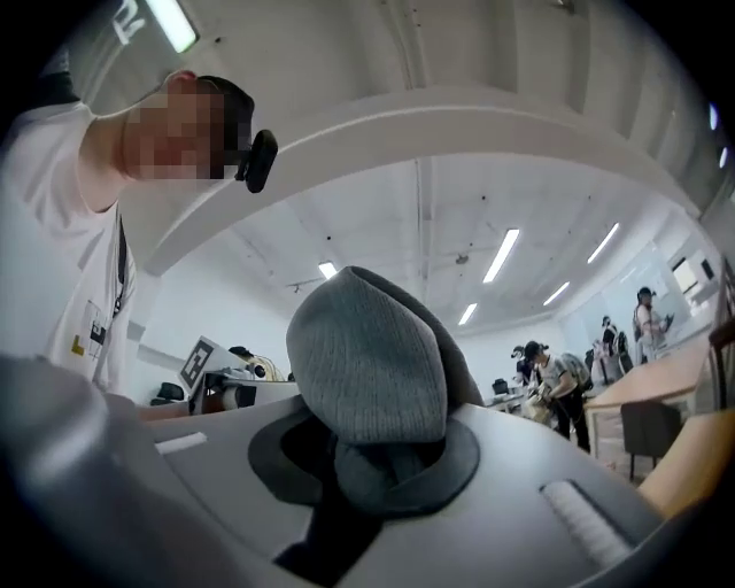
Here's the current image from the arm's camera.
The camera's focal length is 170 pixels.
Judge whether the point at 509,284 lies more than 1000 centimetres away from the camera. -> no
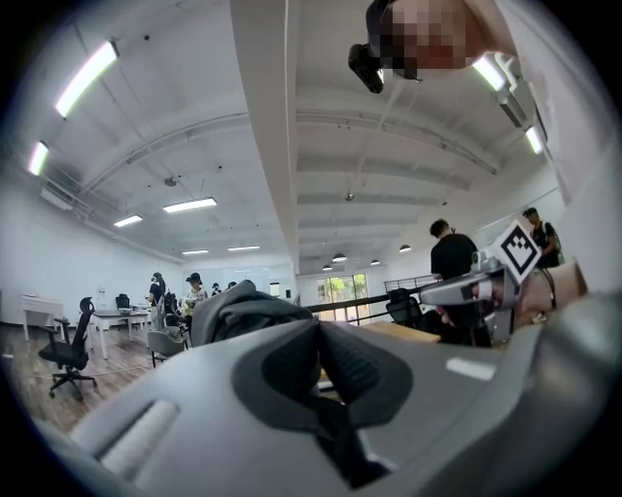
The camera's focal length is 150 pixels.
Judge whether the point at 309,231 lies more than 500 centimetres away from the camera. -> yes
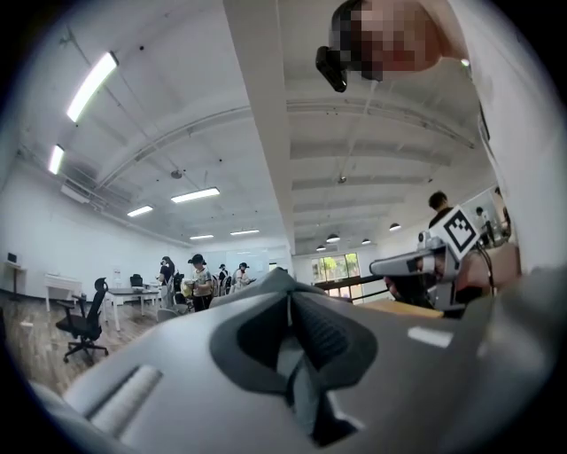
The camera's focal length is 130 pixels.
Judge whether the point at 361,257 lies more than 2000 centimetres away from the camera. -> no
